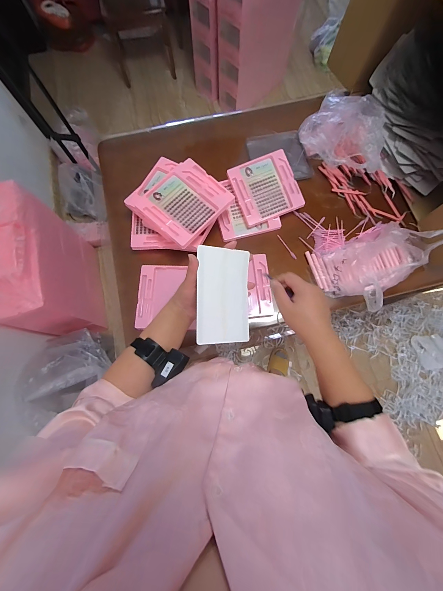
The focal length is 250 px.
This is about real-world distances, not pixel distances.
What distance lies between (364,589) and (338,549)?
0.022m

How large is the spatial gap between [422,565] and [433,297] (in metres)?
1.853

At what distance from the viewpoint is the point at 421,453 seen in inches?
52.23

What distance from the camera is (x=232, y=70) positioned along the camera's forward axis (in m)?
1.738

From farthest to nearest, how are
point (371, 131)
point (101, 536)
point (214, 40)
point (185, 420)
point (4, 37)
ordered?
point (214, 40)
point (4, 37)
point (371, 131)
point (185, 420)
point (101, 536)

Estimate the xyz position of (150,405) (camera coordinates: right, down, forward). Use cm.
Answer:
(-8.9, 13.7, 30.5)

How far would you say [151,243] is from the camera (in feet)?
2.402

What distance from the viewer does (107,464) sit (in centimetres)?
22.5

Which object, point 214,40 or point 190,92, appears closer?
point 214,40

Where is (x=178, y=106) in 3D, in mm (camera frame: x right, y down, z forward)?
(-368, -1616, 2097)

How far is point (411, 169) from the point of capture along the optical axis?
2.571 ft

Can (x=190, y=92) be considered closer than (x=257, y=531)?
No

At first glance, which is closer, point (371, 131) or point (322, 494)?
point (322, 494)

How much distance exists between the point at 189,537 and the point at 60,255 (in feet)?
4.222

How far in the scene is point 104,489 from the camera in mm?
209

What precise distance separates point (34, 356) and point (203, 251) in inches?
44.12

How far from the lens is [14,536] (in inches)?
6.87

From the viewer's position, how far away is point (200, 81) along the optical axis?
6.695 ft

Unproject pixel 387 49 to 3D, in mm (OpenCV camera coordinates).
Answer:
(550, -812, 811)

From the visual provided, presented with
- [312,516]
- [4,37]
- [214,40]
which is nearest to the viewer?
[312,516]

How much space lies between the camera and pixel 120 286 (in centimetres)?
76.4

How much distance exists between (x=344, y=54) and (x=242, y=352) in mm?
1424

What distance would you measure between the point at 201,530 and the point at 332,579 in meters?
0.095
